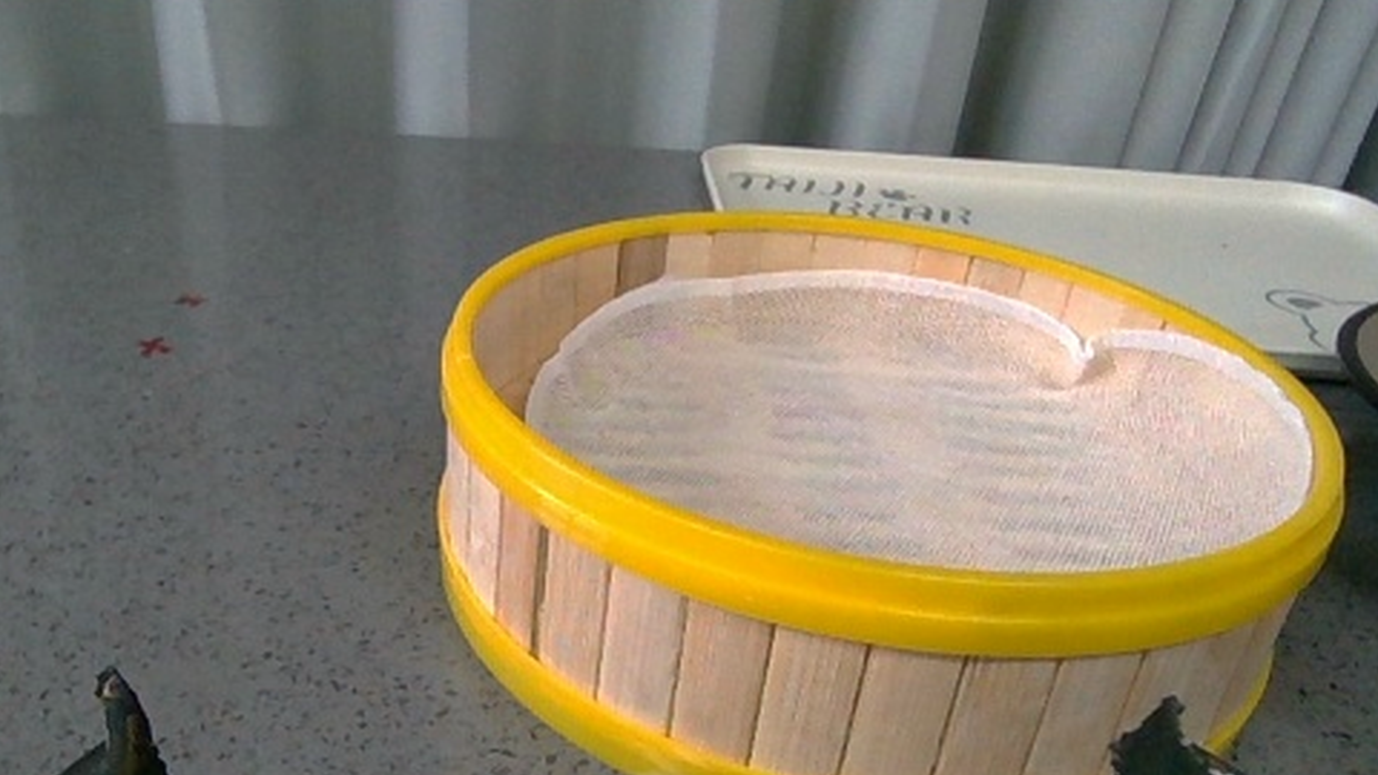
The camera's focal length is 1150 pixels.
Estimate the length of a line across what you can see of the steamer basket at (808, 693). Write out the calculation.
Actual span ≈ 17.8 cm
Edges: (450, 448), (1283, 615)
Apparent span = √((1283 - 450)² + (615 - 448)²) = 850 px
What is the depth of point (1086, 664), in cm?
21.1
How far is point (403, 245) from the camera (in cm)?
54.7
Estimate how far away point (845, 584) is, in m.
0.206
